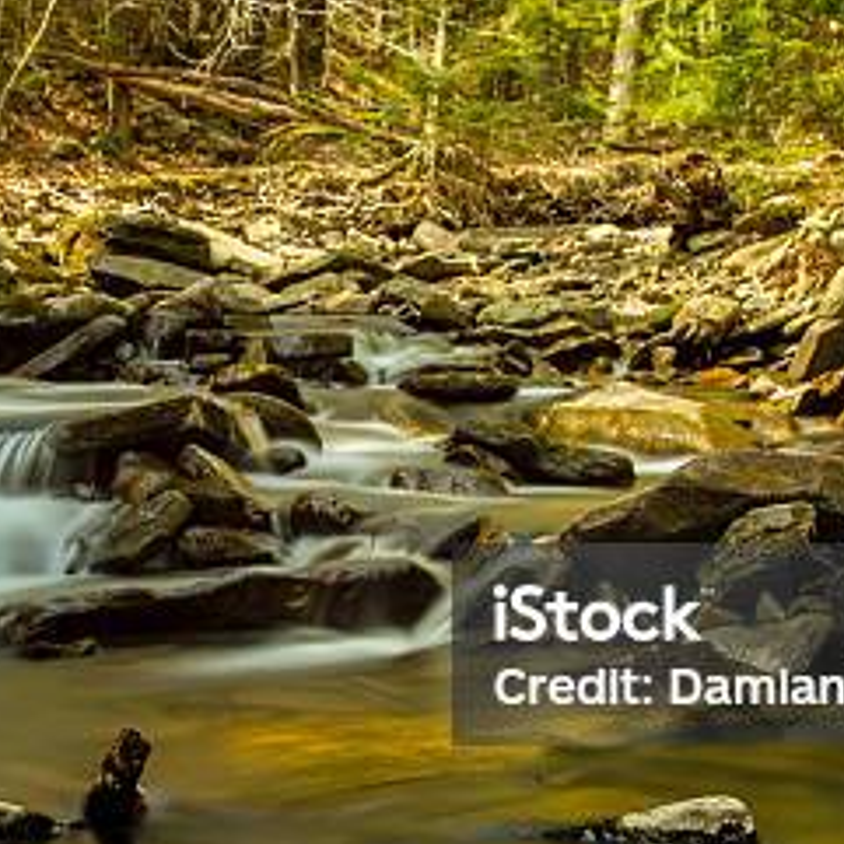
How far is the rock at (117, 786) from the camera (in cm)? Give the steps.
Edge pixels: (123, 729), (113, 833)
Physical size ≈ 33.3 cm
Size in the image = √((123 − 113)² + (833 − 729)²) = 104 px
Focal length ≈ 1670 px
Distance = focal length × physical size ÷ size in the image = 1670 × 33.3 ÷ 104 = 534.7 cm
